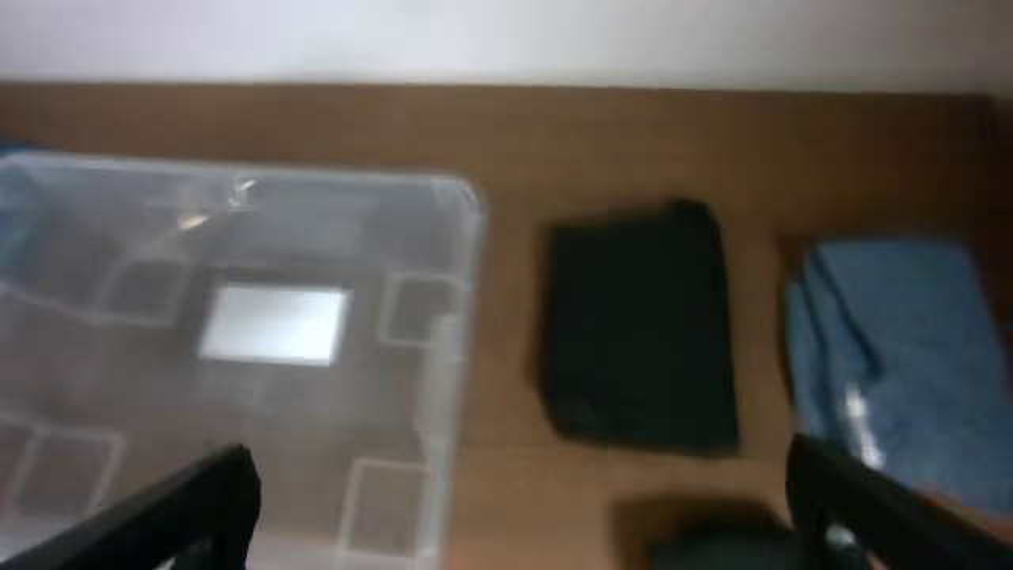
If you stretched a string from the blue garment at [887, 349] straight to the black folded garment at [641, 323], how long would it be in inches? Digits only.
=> 7.6
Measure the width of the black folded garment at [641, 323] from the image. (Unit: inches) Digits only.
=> 6.4
